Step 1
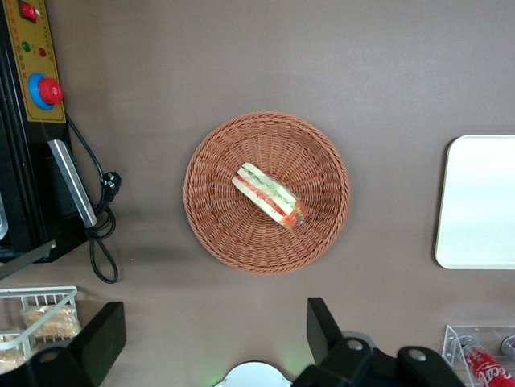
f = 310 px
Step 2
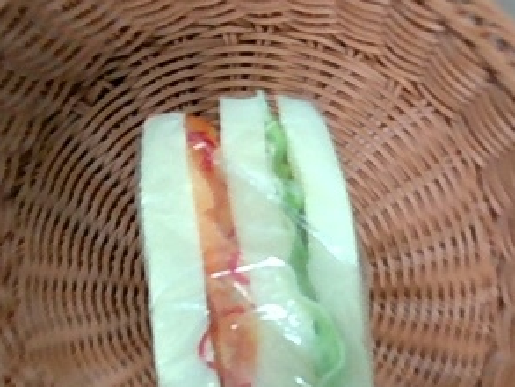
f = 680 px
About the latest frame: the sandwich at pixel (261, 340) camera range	12 centimetres.
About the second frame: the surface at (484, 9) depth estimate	23 centimetres.
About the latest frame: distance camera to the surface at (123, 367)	31 centimetres.
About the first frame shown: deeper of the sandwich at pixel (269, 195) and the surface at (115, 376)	The surface at (115, 376).
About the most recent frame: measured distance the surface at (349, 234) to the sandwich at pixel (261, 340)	3 centimetres.
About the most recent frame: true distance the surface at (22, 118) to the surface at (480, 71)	19 centimetres.
